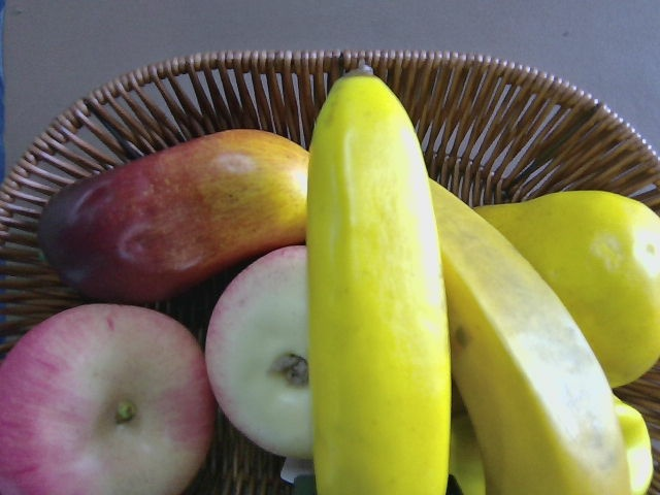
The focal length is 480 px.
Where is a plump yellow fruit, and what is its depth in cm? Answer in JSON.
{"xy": [378, 340], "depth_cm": 9.9}
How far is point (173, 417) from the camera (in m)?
0.168
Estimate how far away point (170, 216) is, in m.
0.178
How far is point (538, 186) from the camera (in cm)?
22.2
